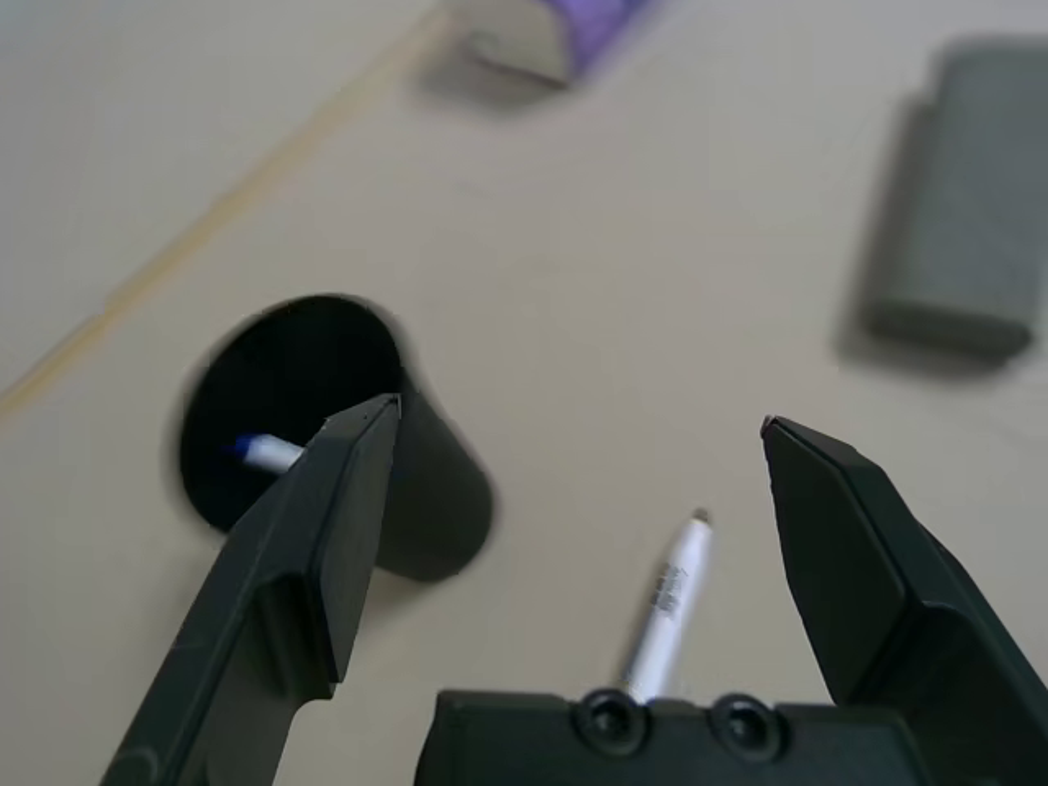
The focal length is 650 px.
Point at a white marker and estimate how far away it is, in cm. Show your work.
Pixel: (682, 573)
Edges: (651, 599), (690, 613)
Apparent span = √((690 - 651)² + (613 - 599)²) = 41 px
True span ≈ 1.5 cm
Depth = focal length × true span / apparent span = 650 × 1.5 / 41 = 23.8 cm
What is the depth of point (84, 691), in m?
0.307
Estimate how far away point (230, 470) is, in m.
0.216
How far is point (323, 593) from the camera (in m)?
0.081
